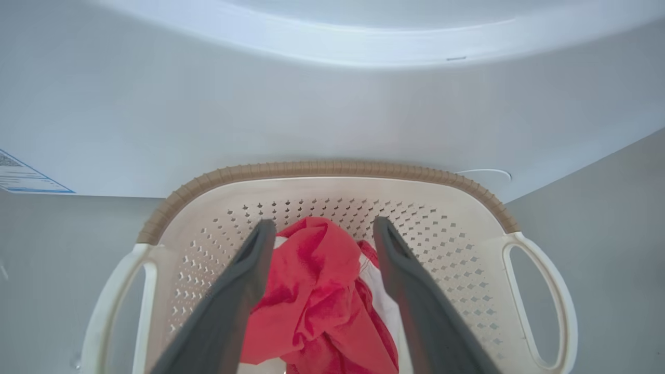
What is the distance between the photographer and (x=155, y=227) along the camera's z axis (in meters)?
0.15

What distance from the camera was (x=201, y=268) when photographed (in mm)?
212

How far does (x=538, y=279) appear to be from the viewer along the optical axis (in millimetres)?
393

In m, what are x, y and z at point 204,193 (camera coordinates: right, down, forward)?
(-0.094, -0.004, 0.184)

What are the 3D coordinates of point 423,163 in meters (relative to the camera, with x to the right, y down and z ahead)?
(0.089, -0.035, 0.248)

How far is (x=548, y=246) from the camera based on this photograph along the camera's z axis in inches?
15.90

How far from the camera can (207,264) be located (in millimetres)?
219

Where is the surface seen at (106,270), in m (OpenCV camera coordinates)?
(-0.231, 0.073, 0.249)

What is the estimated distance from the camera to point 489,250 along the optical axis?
25.1cm

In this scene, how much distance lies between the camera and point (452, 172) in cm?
25.6

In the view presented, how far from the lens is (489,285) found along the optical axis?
0.25m

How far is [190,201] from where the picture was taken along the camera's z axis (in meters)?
0.18
